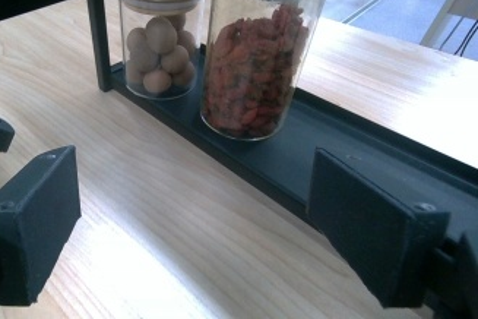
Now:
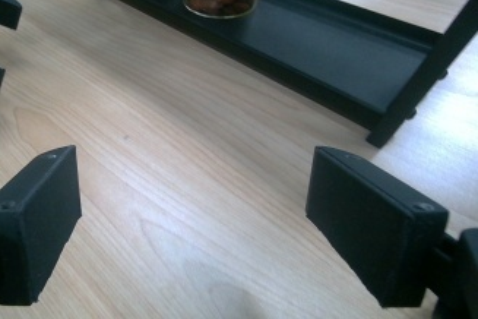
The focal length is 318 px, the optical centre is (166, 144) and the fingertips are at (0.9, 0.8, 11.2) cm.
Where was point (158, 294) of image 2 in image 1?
out of view
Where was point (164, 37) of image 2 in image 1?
[179, 154]
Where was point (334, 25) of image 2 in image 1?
[376, 154]
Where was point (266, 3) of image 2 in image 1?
[295, 119]
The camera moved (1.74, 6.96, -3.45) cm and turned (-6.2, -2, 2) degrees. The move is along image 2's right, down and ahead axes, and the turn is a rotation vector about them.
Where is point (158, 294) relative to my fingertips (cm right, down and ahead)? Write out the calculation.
Match in image 1: out of view, so can't triangulate
Depth by eye ≈ 12.7 cm
Right of the camera = (x − centre x) × depth ÷ focal length = (158 − 166) × 12.7 ÷ 318 = -0.3 cm
Down from the camera = (y − centre y) × depth ÷ focal length = (294 − 144) × 12.7 ÷ 318 = 6.0 cm
From the fingertips = (right, down, depth) − fingertips = (-0.3, 6.0, 12.7) − (0.9, 0.8, 11.2) = (-1.2, 5.2, 1.5) cm
Would the fingertips close on that exact spot? no
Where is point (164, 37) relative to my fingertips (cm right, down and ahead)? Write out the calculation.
Match in image 1: (179, 154)
Lens distortion: small
With the camera's turn undone = (179, 154) rotated by (6.2, 2, -2) degrees = (190, 119)
Disparity in y = 119 − 37 = 82 px
Pixels from centre = 119 − 144 = -25 px
Depth = (focal length × move down − pixels from centre × move ahead) ÷ disparity = (318 × 6.96 − (-25) × (-3.45)) ÷ 82 = (2213.28 − 86.25) ÷ 82 = 2127.03 ÷ 82 = 25.9 cm
Right of the camera = (x − centre x) × depth ÷ focal length = (164 − 166) × 25.9 ÷ 318 = -0.2 cm
Down from the camera = (y − centre y) × depth ÷ focal length = (37 − 144) × 25.9 ÷ 318 = -8.7 cm
From the fingertips = (right, down, depth) − fingertips = (-0.2, -8.7, 25.9) − (0.9, 0.8, 11.2) = (-1.1, -9.5, 14.7) cm
Would the fingertips close on that exact spot? no
